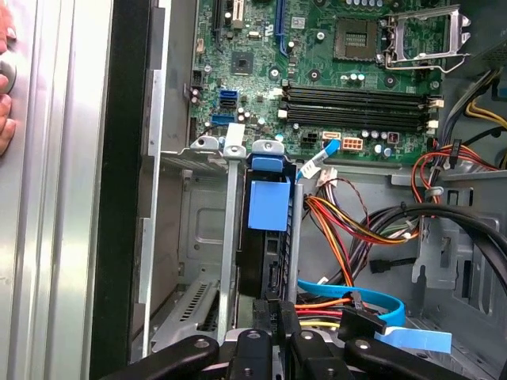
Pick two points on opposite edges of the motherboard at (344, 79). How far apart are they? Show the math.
Physical size ≈ 24.4 cm
Endpoints: (192, 75), (439, 82)
Apparent size = sqrt((439 - 192)^2 + (82 - 75)^2) = 247 px
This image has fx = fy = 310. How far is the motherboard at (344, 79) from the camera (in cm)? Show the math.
Distance = focal length * physical size / apparent size = 310 * 24.4 / 247 = 30.6 cm
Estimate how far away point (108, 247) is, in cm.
15.7
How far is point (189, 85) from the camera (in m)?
0.310
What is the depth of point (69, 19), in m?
0.335
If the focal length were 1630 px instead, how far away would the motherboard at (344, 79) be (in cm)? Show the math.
Distance = focal length * physical size / apparent size = 1630 * 24.4 / 247 = 161.0 cm
